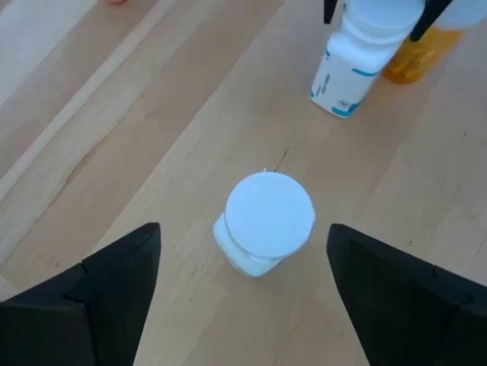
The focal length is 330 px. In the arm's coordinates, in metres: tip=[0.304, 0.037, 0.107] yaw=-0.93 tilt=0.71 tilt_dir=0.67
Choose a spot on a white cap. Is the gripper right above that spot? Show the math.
White cap: pixel (268, 211)
Going straight down, the gripper lands at: (238, 262)
Gap right in the image: about 0.013 m
Gap up in the image: about 0.019 m
Image right, in the arm's axes = (cos(yaw), sin(yaw)) = (cos(-0.93), sin(-0.93)) = (0.598, -0.802)
Image up, in the arm's axes = (-sin(yaw), cos(yaw)) = (0.802, 0.598)
Move = gap right * image right + gap up * image up = 0.013 * (0.598, -0.802) + 0.019 * (0.802, 0.598) = (0.023, 0.001) m
Target = tip + move = (0.304, 0.037) + (0.023, 0.001) = (0.327, 0.038) m
Length of the move = sqrt(0.023^2 + 0.001^2) = 0.023 m
Lined up (within 0.02 m)? 0.023 >= 0.02, so no
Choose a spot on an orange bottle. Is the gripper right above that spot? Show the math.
Orange bottle: pixel (419, 54)
Going straight down, the gripper lands at: (238, 262)
Gap right in the image: about 0.131 m
Gap up in the image: about 0.146 m
Image right, in the arm's axes = (cos(yaw), sin(yaw)) = (cos(-0.93), sin(-0.93)) = (0.598, -0.802)
Image up, in the arm's axes = (-sin(yaw), cos(yaw)) = (0.802, 0.598)
Move = gap right * image right + gap up * image up = 0.131 * (0.598, -0.802) + 0.146 * (0.802, 0.598) = (0.195, -0.018) m
Target = tip + move = (0.304, 0.037) + (0.195, -0.018) = (0.499, 0.019) m
Length of the move = sqrt(0.195^2 + (-0.018)^2) = 0.196 m
Lined up (within 0.02 m)? 0.196 >= 0.02, so no
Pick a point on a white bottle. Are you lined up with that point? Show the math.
White bottle: pixel (378, 20)
Going straight down, the gripper lands at: (238, 262)
Gap right in the image: about 0.077 m
Gap up in the image: about 0.122 m
Image right, in the arm's axes = (cos(yaw), sin(yaw)) = (cos(-0.93), sin(-0.93)) = (0.598, -0.802)
Image up, in the arm's axes = (-sin(yaw), cos(yaw)) = (0.802, 0.598)
Move = gap right * image right + gap up * image up = 0.077 * (0.598, -0.802) + 0.122 * (0.802, 0.598) = (0.144, 0.011) m
Target = tip + move = (0.304, 0.037) + (0.144, 0.011) = (0.448, 0.048) m
Length of the move = sqrt(0.144^2 + 0.011^2) = 0.144 m
Lined up (within 0.02 m)? 0.144 >= 0.02, so no
